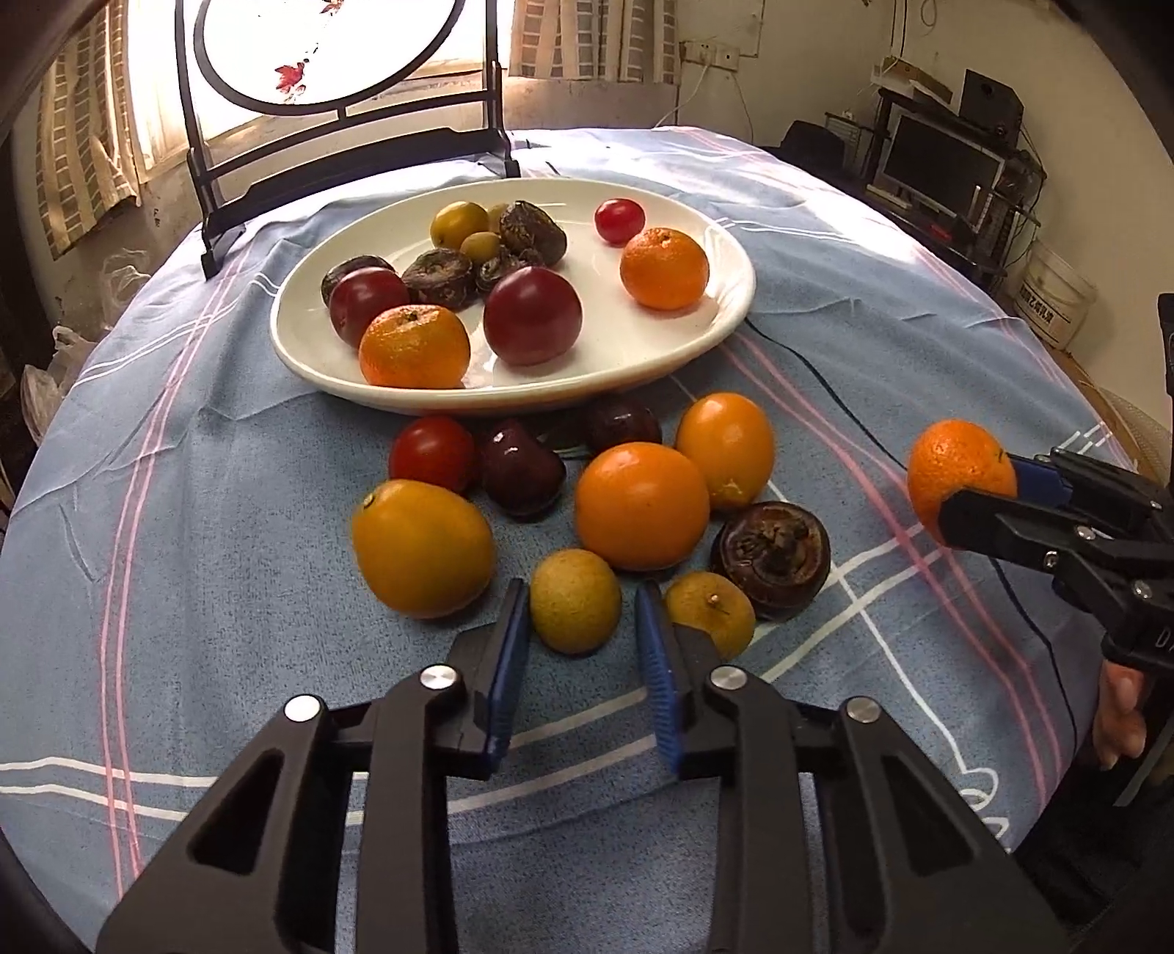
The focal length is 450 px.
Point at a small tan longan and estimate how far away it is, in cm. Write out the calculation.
Location: (574, 601)
Edges: (576, 548), (576, 656)
Apparent size = 656 - 548 = 108 px
Real size ≈ 2.9 cm
Depth = focal length × real size / apparent size = 450 × 2.9 / 108 = 12.1 cm
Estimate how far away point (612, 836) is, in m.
0.088
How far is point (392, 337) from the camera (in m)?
0.147
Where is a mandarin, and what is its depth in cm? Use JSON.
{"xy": [958, 470], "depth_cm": 10.0}
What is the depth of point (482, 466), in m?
0.141
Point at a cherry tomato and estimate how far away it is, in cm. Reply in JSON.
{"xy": [431, 453], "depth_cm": 13.6}
